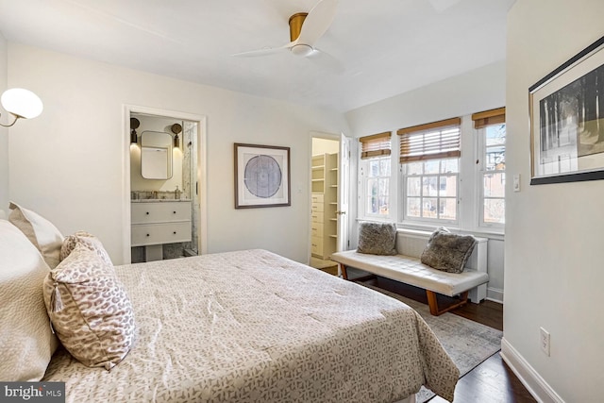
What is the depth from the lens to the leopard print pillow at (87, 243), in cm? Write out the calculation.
Opposite edges: (59, 257), (112, 261)
Physical size across the line of sight: about 25.1 cm
Size in pixels = sqrt((112 - 59)^2 + (261 - 257)^2) = 53 px
Focal length: about 280 px
Distance = focal length * physical size / size in pixels = 280 * 25.1 / 53 = 132.6 cm
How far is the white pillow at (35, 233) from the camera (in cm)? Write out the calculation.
Opposite edges: (9, 203), (59, 261)
Physical size across the line of sight: about 36.8 cm
Size in pixels = sqrt((59 - 9)^2 + (261 - 203)^2) = 77 px
Distance = focal length * physical size / size in pixels = 280 * 36.8 / 77 = 133.8 cm
